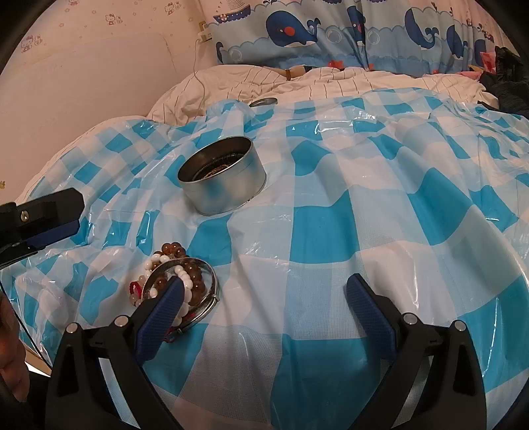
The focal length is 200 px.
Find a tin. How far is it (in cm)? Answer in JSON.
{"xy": [224, 178], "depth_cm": 19.1}
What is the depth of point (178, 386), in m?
0.079
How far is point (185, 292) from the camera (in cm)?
12.4
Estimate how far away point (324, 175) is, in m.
0.184
